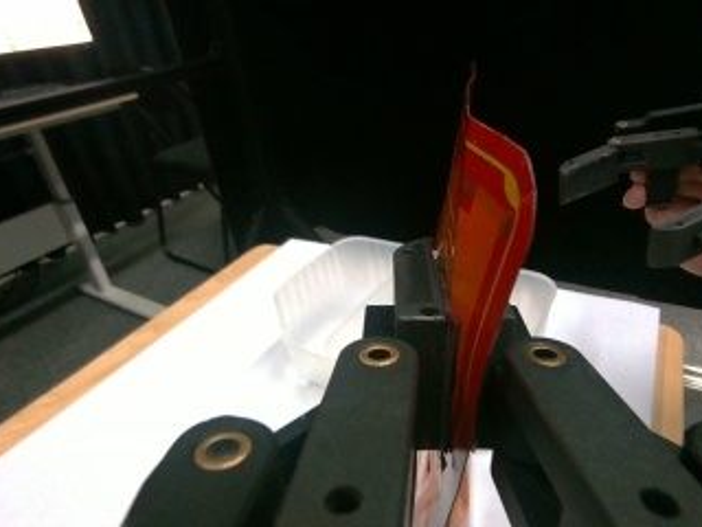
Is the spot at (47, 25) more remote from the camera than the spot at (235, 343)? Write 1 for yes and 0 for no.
1
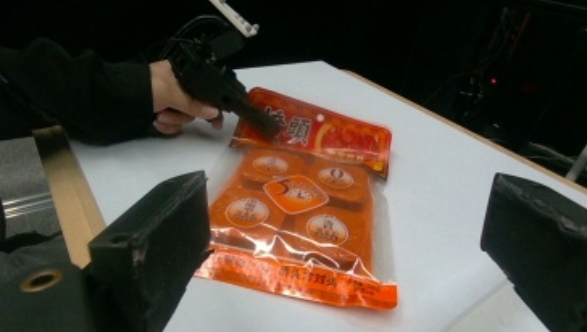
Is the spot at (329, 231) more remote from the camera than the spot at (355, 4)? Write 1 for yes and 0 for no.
0
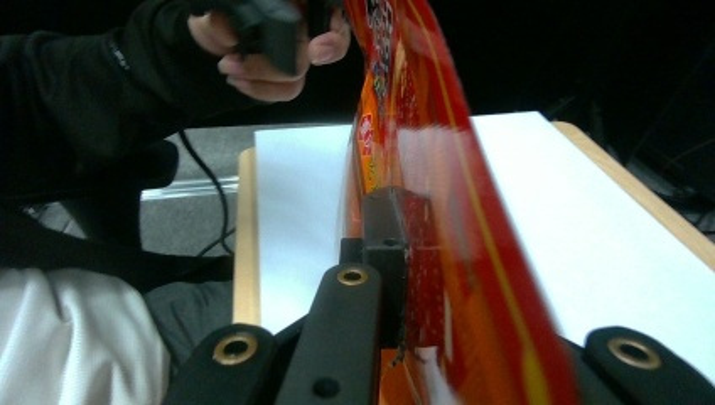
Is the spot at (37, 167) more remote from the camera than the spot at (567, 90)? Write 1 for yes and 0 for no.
0
